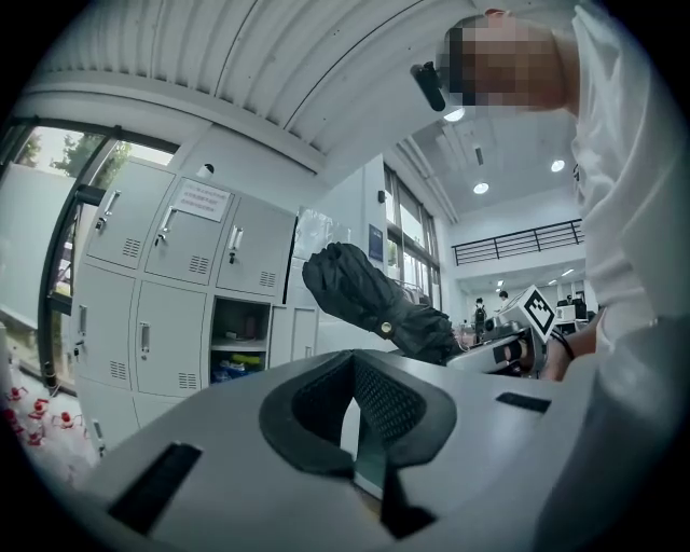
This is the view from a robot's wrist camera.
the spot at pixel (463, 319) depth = 4.99 m.
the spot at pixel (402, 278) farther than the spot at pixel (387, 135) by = 1.92 m.
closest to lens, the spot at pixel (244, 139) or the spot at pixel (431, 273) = The spot at pixel (244, 139).
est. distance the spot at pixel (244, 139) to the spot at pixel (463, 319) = 7.02 m.
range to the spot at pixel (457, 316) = 4.79 m.
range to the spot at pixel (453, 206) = 5.00 m.
